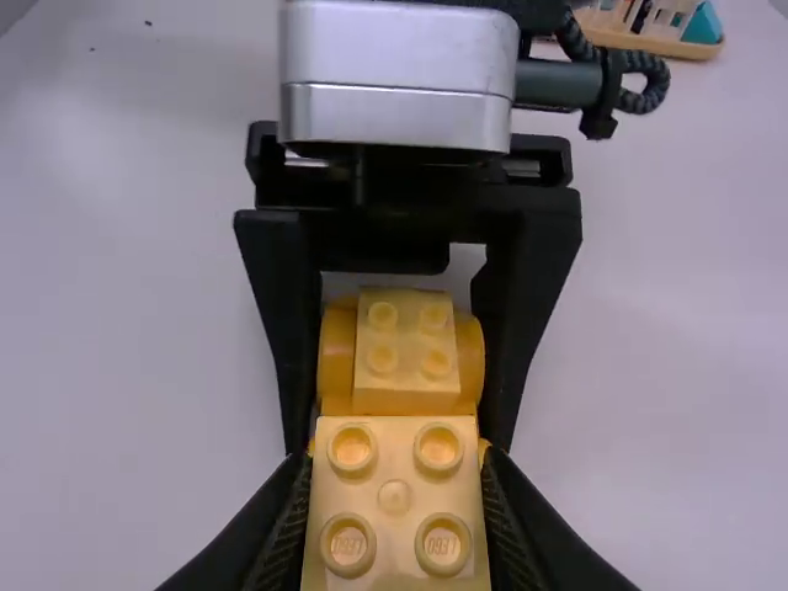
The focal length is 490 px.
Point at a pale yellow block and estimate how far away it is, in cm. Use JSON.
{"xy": [406, 368], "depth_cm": 14.5}
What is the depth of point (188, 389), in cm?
17.3
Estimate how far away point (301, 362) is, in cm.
14.4
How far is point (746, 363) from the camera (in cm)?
21.1
